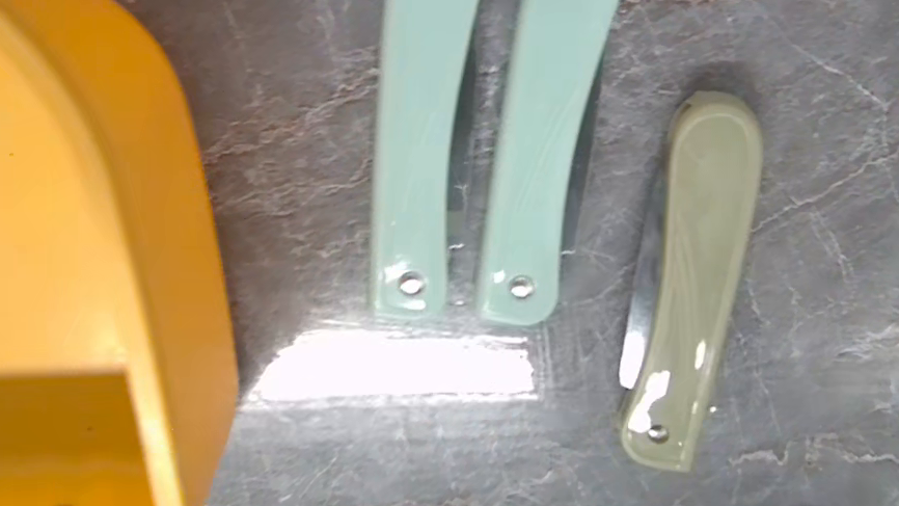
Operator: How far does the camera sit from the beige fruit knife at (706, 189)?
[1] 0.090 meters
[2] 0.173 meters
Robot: 2
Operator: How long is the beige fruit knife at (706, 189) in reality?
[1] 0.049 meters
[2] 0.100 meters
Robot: 2
